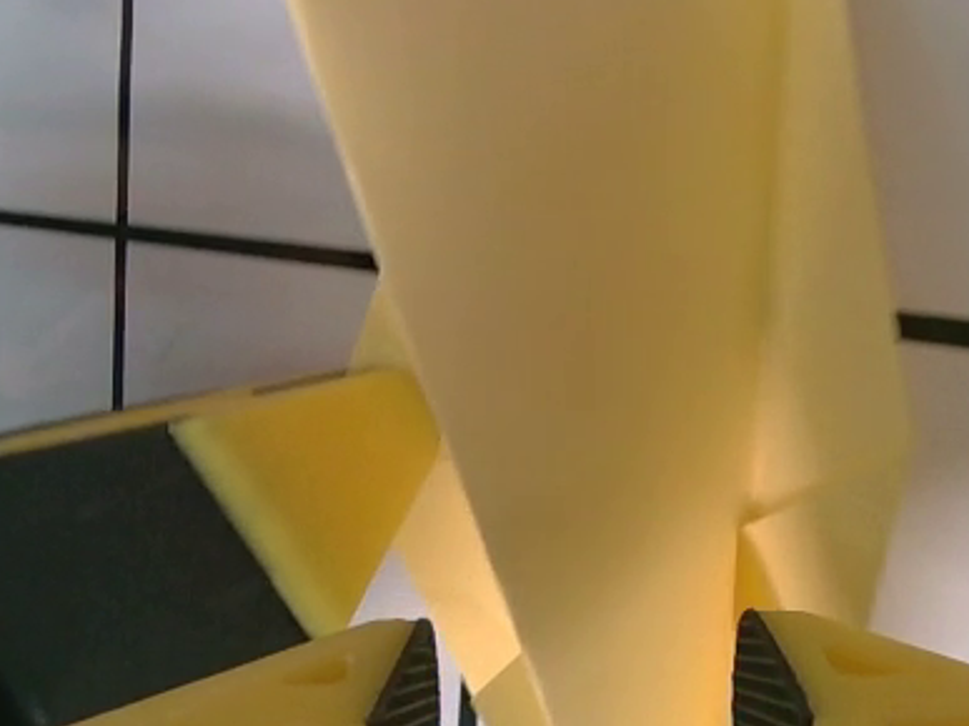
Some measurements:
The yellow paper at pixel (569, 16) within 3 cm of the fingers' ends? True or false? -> False.
